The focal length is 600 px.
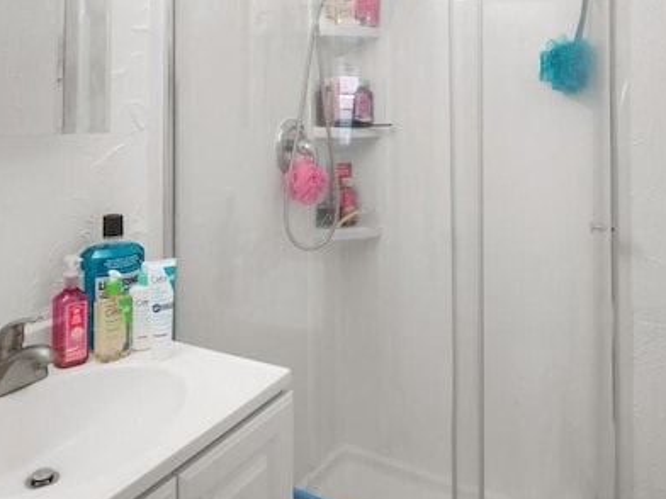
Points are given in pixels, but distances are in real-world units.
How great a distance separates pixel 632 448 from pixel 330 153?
125 cm

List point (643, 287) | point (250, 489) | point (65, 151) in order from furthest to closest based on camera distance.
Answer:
1. point (643, 287)
2. point (65, 151)
3. point (250, 489)

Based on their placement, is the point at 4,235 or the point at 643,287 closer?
the point at 4,235

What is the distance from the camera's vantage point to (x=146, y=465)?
0.78 m

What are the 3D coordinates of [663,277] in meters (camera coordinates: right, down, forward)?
(0.90, 0.07, 1.67)

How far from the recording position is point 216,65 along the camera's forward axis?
1.37 m

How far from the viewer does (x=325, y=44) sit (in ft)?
4.15

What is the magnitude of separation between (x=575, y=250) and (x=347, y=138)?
63 cm

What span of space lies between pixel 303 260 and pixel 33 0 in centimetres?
77

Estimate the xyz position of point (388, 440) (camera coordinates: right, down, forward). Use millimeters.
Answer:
(121, 422, 1359)

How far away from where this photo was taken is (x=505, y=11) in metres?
1.27

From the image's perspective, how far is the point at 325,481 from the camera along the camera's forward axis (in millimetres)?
1389

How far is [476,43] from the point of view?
1.25 m

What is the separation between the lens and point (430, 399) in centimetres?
134

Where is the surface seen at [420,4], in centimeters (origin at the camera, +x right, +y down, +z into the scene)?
(18, -52, 123)

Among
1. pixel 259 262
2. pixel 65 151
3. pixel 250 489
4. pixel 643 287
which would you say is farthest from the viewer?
pixel 643 287

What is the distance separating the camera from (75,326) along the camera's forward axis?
1097 mm

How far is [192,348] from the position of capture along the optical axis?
3.89 feet

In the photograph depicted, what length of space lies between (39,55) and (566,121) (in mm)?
1167

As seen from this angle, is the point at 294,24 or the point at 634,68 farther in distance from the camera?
the point at 634,68

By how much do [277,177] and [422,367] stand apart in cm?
53

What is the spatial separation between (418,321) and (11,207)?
86 centimetres

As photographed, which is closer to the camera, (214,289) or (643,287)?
(214,289)
